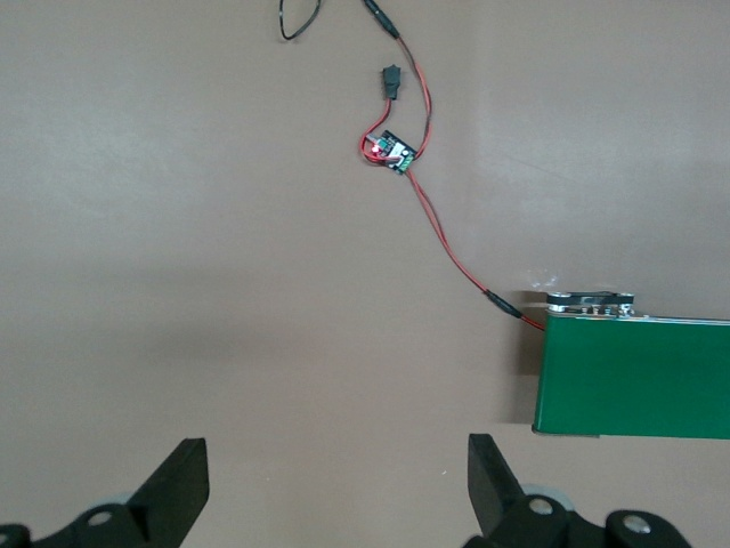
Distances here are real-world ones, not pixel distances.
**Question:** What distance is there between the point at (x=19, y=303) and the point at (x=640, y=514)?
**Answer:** 71.1 centimetres

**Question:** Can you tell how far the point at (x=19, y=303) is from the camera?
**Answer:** 58.0 centimetres

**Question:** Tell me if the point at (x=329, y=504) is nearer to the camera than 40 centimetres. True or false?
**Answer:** False

